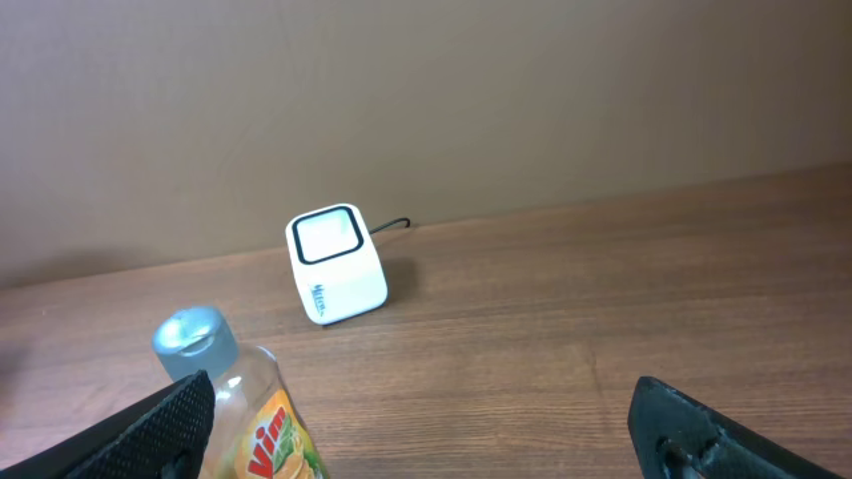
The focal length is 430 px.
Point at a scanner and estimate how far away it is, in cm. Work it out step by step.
Location: (337, 264)
Edge pixels: (294, 276), (376, 249)
Span in the image = √((376 − 294)² + (276 − 249)²) = 86 px
Physical span ≈ 9.0 cm
Distance = focal length × physical span ÷ span in the image = 430 × 9.0 ÷ 86 = 45.0 cm
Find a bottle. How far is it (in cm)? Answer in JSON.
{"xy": [246, 407], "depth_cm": 20.4}
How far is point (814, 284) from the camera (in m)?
0.373
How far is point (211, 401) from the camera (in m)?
0.094
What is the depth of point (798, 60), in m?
0.505
